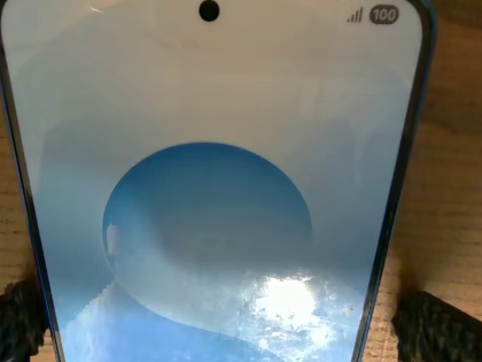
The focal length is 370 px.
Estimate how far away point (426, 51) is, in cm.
6.3
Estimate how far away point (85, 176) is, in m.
0.07
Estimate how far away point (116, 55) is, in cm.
6.3
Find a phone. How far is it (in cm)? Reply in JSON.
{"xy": [211, 93], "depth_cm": 6.5}
